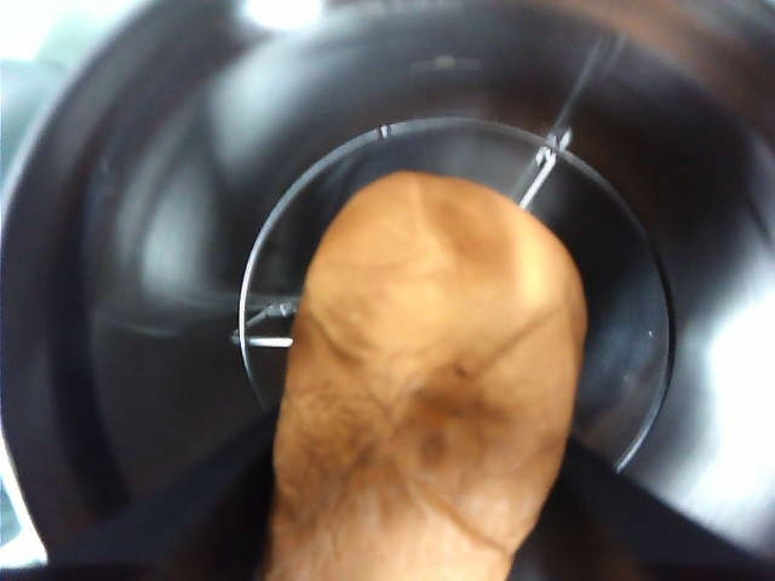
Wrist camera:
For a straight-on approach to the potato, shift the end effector 0.4 centimeters right and 2.7 centimeters up.
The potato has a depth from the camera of 8.6 centimeters.
